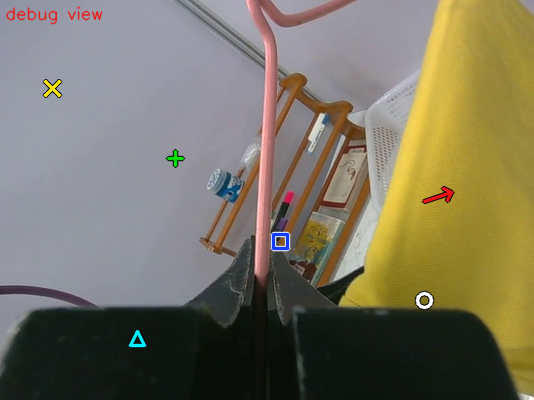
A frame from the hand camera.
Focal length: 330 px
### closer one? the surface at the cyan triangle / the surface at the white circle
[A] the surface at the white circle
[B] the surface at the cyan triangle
B

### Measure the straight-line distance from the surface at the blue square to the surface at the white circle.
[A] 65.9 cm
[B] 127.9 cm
A

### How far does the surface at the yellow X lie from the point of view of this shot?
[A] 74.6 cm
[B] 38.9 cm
A

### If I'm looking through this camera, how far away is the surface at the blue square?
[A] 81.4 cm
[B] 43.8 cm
A

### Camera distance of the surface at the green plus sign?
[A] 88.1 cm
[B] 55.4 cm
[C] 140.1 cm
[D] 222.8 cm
A

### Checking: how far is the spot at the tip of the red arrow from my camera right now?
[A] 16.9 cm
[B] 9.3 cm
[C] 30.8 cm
A

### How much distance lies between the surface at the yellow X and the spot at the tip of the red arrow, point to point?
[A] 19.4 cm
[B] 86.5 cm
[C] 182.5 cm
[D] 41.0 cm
B

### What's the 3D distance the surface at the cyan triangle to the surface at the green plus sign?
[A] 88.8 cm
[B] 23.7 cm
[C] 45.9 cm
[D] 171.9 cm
A

